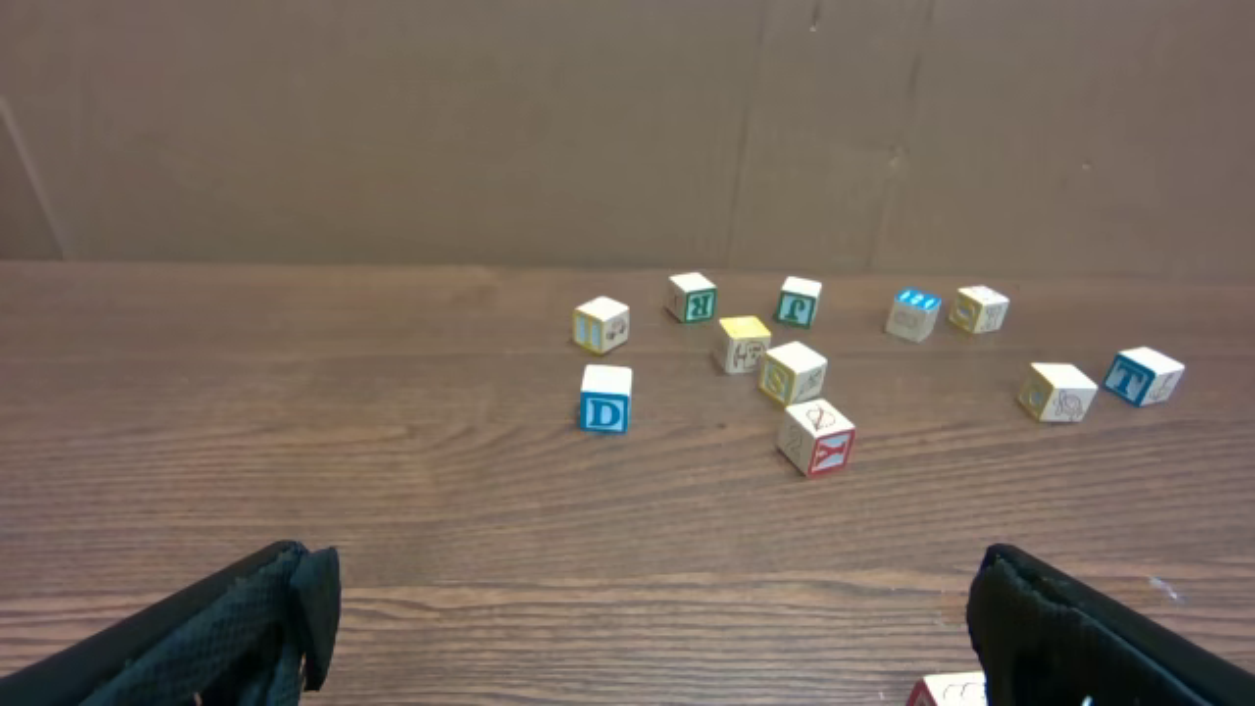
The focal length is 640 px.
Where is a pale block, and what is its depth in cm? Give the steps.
Pixel: (816, 430)
Edges: (787, 414), (846, 463)
Size in the image = √((846 - 787)² + (463 - 414)²) = 77 px
Physical size ≈ 4.6 cm
Distance = focal length · physical size / size in the image = 640 · 4.6 / 77 = 38.2 cm
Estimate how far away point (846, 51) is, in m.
0.538
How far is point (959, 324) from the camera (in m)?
0.542
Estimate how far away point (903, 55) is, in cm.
54.2
